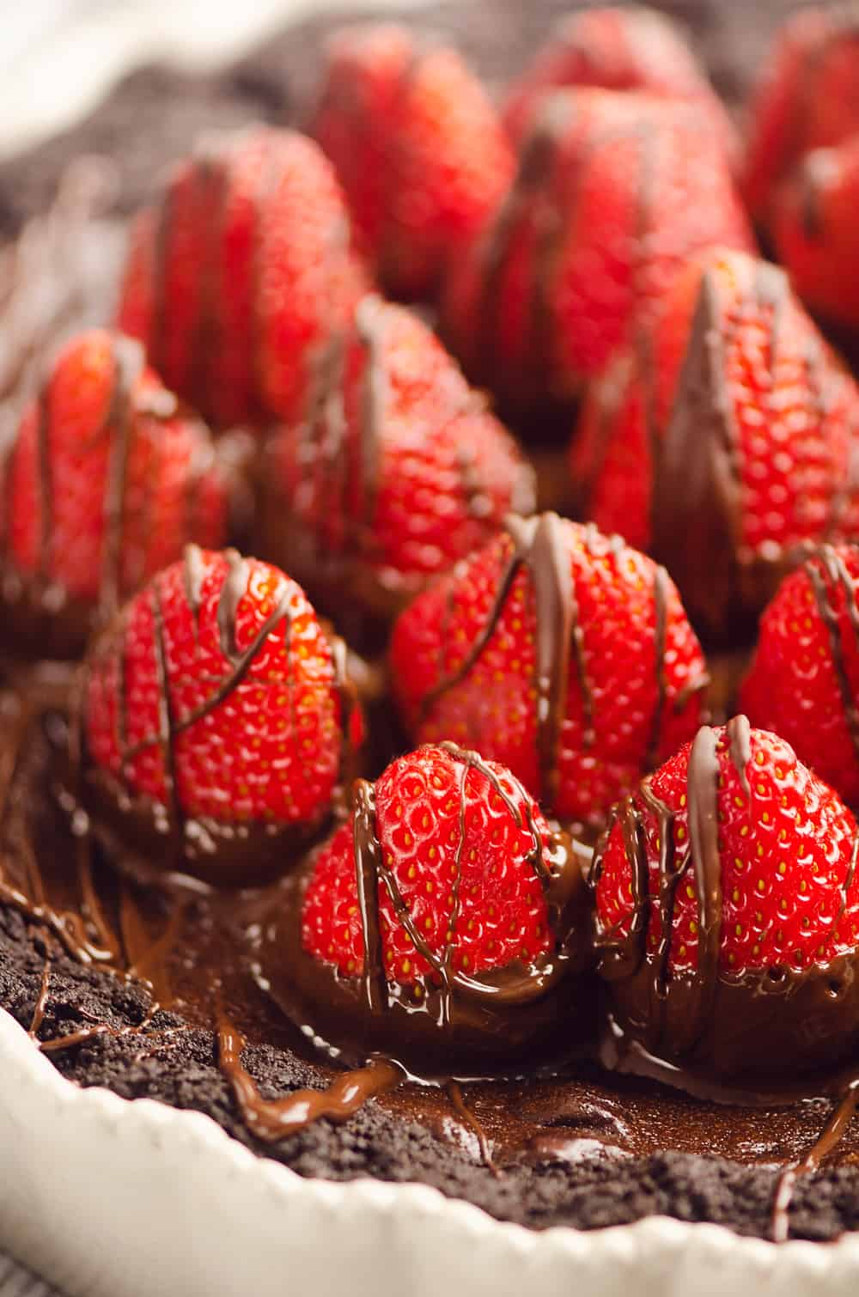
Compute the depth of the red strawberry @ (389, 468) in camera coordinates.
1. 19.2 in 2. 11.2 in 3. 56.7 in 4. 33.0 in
2
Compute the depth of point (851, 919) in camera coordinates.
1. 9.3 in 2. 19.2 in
1
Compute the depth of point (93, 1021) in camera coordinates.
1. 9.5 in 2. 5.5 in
1
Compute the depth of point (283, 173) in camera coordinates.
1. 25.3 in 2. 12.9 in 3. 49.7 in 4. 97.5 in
2
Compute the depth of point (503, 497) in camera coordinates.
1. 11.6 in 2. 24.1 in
1
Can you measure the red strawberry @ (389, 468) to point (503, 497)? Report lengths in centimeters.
1.8 cm
